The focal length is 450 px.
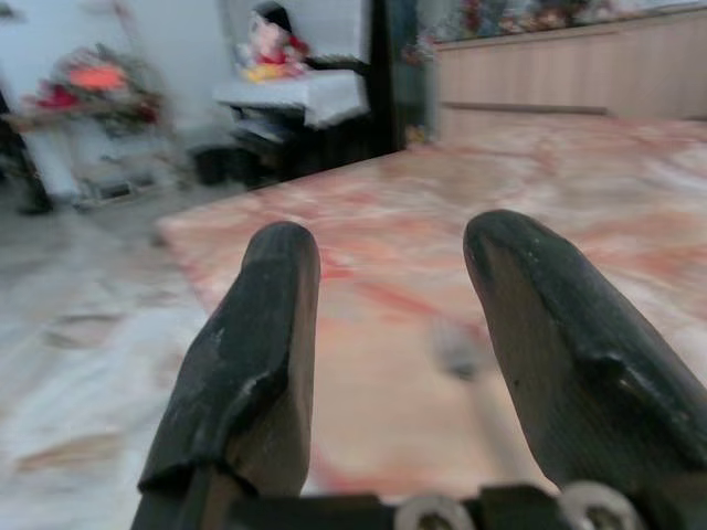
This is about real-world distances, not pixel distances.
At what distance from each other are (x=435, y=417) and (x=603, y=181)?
461 millimetres

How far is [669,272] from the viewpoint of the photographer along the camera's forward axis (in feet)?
1.168

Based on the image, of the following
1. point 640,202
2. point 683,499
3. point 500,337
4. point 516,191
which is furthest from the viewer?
point 516,191

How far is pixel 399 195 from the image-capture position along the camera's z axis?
0.602 meters

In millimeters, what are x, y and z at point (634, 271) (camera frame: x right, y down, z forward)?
(227, 7, 361)

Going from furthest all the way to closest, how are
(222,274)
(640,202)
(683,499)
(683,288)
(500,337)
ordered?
1. (640,202)
2. (222,274)
3. (683,288)
4. (500,337)
5. (683,499)

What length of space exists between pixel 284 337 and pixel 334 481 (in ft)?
0.594

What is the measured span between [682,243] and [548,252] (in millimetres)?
414

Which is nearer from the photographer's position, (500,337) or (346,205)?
(500,337)

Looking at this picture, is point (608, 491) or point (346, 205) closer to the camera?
point (608, 491)

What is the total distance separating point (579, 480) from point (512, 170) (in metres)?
0.636

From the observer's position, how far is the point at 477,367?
276 mm

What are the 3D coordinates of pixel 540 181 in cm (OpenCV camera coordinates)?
(24.7, -10.6, 59.1)

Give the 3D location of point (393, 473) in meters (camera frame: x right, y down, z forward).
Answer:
(0.019, 0.103, 0.218)

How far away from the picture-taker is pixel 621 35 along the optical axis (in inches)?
37.32

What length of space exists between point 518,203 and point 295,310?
50.9 cm

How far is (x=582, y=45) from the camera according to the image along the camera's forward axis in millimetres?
1027

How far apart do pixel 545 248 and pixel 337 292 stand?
0.312 m

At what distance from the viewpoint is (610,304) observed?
6.4 centimetres

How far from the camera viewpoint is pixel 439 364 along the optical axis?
28.3cm

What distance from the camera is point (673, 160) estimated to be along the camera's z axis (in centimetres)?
62.4

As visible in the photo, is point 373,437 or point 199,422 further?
point 373,437

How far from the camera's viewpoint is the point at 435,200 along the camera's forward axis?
56.7 centimetres
